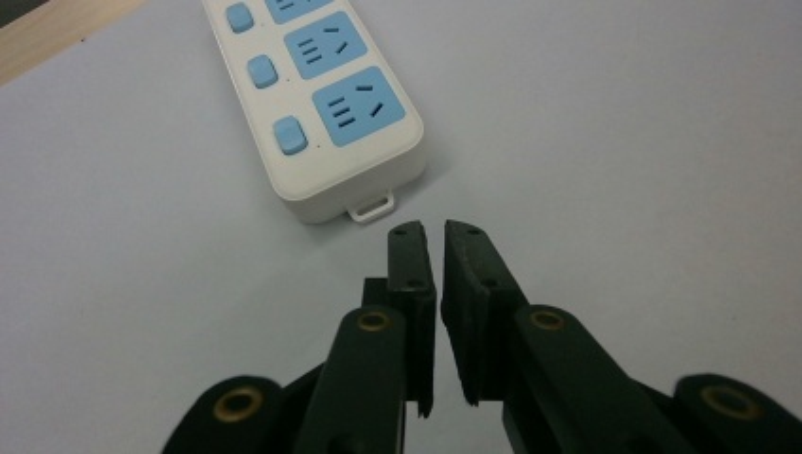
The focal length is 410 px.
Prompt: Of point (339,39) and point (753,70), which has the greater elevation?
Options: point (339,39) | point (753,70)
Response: point (339,39)

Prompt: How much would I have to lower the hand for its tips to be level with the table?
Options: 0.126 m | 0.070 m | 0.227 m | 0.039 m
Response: 0.070 m

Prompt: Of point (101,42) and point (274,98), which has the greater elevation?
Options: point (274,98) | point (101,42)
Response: point (274,98)

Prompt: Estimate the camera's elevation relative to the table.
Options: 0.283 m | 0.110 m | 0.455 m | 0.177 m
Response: 0.177 m

